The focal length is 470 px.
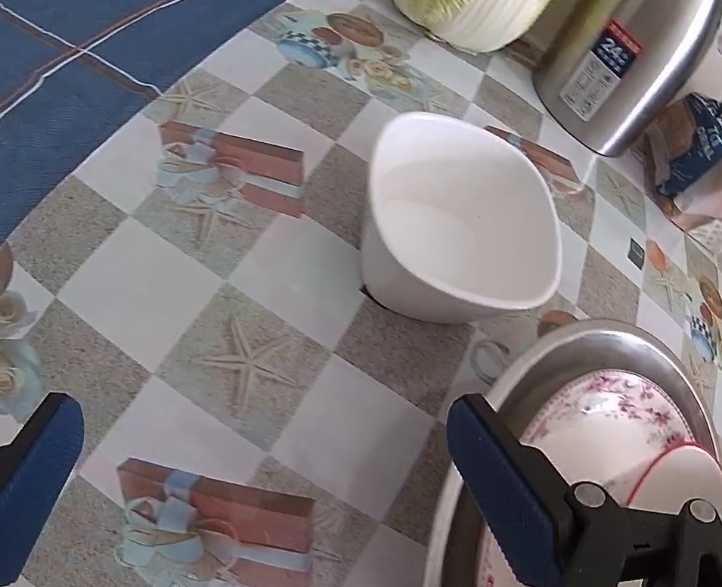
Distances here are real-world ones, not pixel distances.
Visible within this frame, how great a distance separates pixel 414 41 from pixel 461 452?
37.3cm

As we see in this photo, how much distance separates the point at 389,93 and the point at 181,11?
0.185m

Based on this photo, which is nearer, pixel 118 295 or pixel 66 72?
pixel 118 295

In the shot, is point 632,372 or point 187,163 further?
point 187,163

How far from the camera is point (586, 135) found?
1.268 feet

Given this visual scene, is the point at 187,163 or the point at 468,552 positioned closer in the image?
the point at 468,552

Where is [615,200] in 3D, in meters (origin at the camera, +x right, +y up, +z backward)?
(0.235, 0.078, -0.370)

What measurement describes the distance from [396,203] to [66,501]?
0.246 meters

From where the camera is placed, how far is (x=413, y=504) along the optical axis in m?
0.218

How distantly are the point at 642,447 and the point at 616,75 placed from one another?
29.1cm

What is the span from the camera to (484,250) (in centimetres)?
29.1

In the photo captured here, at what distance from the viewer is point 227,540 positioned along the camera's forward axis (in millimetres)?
184

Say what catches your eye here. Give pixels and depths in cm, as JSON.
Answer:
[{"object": "basin", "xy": [446, 566], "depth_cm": 15.3}, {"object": "squarish bowl", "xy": [461, 218], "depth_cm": 29.4}]

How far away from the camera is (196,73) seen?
0.932ft

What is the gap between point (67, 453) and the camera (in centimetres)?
8.8

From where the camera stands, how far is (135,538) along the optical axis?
0.557 ft

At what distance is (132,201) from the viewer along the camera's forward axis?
0.233 metres

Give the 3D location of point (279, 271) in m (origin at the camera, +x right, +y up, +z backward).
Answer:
(-0.043, 0.012, -0.244)
